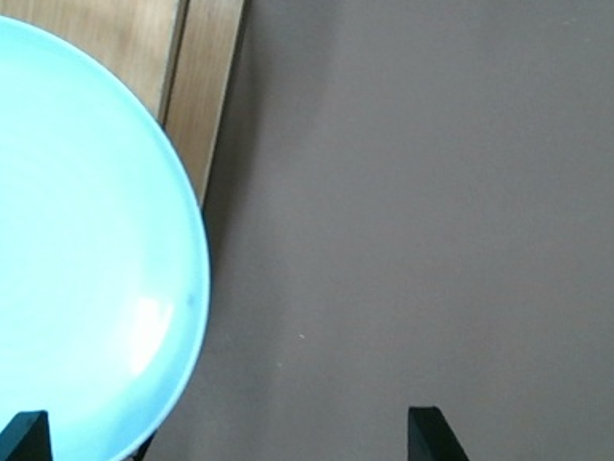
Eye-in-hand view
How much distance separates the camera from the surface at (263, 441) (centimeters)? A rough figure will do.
43 cm.
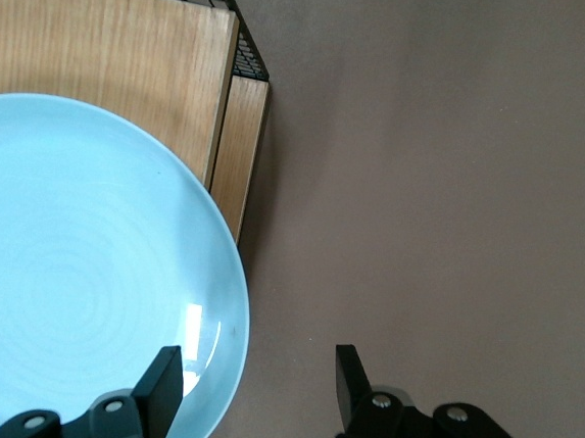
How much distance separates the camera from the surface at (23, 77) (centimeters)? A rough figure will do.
17 cm.
